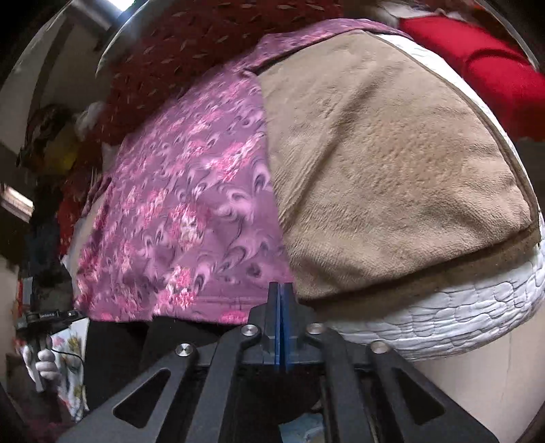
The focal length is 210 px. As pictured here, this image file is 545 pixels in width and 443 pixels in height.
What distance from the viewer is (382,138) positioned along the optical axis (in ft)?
0.464

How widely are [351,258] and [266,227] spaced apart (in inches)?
2.42

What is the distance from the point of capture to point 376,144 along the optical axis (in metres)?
0.142

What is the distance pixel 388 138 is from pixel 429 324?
144 millimetres

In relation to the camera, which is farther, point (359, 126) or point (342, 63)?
point (342, 63)

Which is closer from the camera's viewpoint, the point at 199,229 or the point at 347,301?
the point at 347,301

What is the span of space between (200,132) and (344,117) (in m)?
0.192

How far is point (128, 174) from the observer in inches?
13.27

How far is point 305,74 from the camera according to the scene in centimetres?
21.4

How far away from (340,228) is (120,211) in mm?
356

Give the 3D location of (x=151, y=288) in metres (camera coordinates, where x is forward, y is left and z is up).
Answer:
(0.199, 0.139, -0.067)

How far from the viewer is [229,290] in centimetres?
14.6

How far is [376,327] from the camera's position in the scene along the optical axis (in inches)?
4.90

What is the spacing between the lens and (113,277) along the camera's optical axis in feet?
0.815

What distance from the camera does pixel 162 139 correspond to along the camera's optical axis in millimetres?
317

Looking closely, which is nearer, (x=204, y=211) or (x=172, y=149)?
(x=204, y=211)

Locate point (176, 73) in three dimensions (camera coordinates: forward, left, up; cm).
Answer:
(46.0, 30.5, 48.8)
